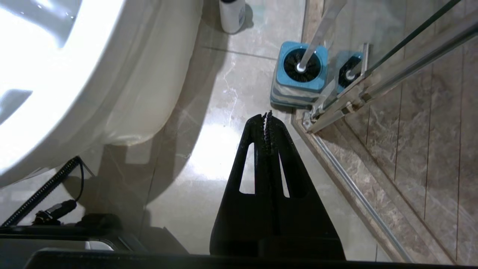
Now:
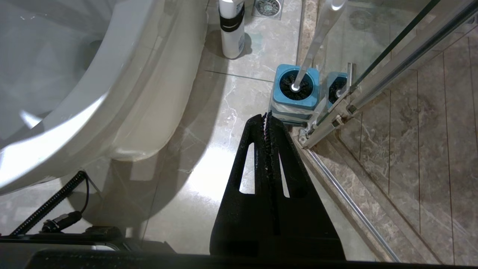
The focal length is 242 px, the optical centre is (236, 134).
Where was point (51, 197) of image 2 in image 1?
[45, 184]
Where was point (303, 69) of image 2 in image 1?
[311, 48]
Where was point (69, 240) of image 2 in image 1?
[61, 235]
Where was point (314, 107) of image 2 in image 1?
[321, 89]
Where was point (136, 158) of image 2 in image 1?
[131, 142]
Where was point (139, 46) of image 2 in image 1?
[122, 24]
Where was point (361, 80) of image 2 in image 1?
[378, 65]
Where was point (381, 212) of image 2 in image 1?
[385, 199]
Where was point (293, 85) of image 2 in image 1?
[299, 65]
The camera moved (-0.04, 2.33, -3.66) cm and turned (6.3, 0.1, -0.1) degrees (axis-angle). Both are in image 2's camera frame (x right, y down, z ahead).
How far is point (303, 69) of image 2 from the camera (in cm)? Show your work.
Same point in image 1: (311, 48)
Lens distortion: small
With the camera's turn undone = (311, 48) rotated by (-6.3, -0.1, 0.1) degrees = (308, 77)
Disparity in y = 77 − 69 = 8 px, too small to triangulate
Estimated depth ≈ 47.0 cm
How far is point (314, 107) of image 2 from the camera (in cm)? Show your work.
Same point in image 1: (321, 89)
Lens distortion: small
With the camera's turn undone = (321, 89) rotated by (-6.3, -0.1, 0.1) degrees = (319, 116)
Disparity in y = 116 − 107 = 9 px, too small to triangulate
Estimated depth ≈ 52.7 cm
